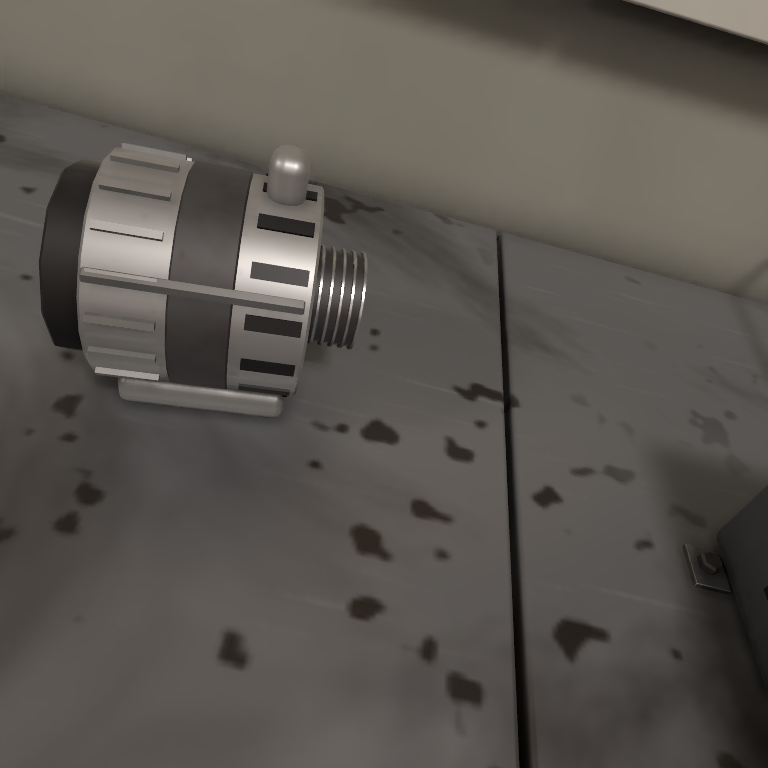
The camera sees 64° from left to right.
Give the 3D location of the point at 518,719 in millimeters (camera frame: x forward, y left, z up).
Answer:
(294, -64, -159)

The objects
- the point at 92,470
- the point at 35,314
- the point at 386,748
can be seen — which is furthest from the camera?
the point at 35,314

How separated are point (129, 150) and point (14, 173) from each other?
0.841 ft

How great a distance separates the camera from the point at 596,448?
0.43m

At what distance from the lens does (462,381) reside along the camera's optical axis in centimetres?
44.5

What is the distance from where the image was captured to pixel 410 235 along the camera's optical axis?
0.58 m

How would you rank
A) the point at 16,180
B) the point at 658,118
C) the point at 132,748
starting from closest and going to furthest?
the point at 132,748 → the point at 16,180 → the point at 658,118

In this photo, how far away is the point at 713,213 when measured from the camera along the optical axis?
60.0 cm

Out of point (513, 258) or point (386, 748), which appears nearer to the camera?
point (386, 748)

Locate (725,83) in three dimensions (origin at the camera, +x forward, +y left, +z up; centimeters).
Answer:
(52.6, -29.0, 25.5)

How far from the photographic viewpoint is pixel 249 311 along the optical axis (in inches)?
11.97

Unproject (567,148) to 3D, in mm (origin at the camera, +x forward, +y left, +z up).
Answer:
(576, -171, 219)

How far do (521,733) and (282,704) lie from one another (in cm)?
11.2

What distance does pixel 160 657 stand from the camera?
0.871 ft

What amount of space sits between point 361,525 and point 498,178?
0.40m

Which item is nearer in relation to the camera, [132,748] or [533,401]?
[132,748]

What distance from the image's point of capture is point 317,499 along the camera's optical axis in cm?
34.3

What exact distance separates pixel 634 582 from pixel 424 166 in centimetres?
42.3

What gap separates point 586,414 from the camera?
0.45m

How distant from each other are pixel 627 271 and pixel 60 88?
58.5 centimetres

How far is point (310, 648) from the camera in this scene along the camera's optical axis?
0.28 metres

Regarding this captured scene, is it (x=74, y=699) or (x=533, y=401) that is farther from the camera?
(x=533, y=401)

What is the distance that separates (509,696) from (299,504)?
141mm
